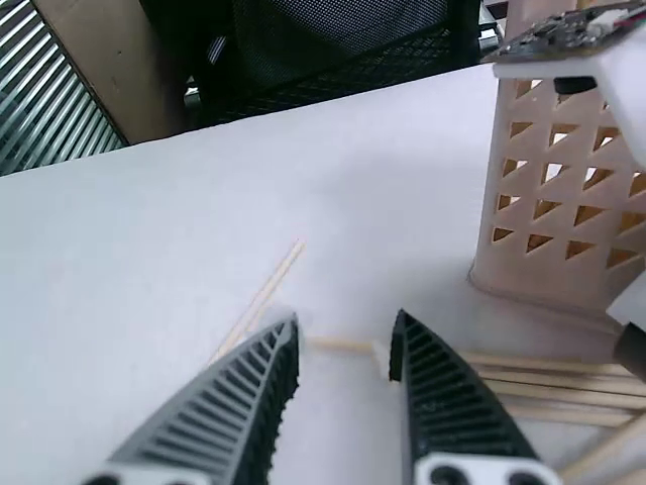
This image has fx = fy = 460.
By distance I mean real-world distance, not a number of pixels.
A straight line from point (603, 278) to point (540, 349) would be 4.1 cm long.
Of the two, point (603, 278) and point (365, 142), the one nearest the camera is point (603, 278).
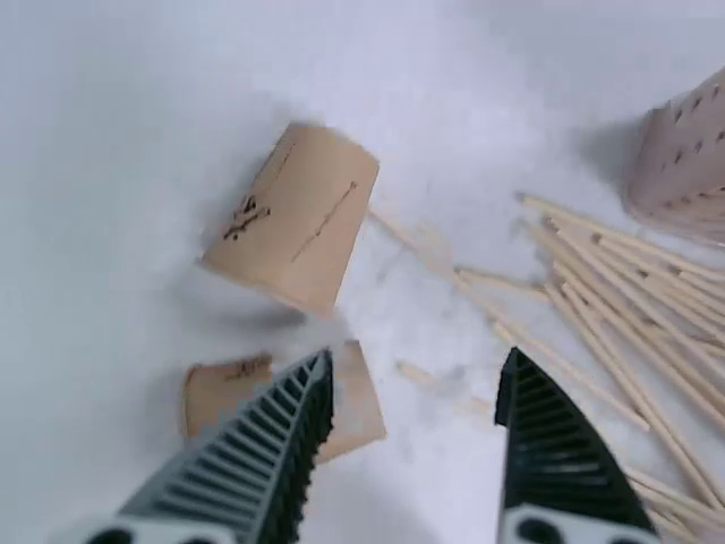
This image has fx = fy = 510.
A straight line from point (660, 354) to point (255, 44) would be 26.9 cm long.
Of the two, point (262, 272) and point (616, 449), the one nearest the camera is point (262, 272).
